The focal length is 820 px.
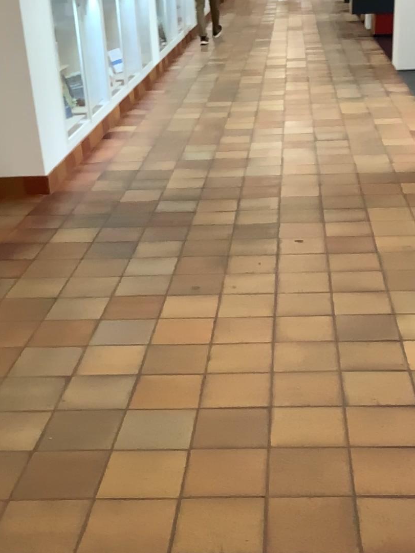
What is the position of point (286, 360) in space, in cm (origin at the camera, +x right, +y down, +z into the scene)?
(30, 32, 311)

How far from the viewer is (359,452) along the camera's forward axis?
252 cm

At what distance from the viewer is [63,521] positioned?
2293 millimetres

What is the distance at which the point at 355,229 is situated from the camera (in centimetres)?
442

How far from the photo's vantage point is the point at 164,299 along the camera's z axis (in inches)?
147

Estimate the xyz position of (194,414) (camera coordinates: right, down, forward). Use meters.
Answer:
(-0.04, 0.47, 2.80)

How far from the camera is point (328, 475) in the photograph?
2.42 m

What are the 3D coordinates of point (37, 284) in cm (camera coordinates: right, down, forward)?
(-82, 4, 400)

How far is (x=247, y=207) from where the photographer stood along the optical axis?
485cm

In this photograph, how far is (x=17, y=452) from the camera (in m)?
2.64

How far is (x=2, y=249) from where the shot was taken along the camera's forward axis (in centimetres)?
447

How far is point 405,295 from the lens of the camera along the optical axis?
360 cm
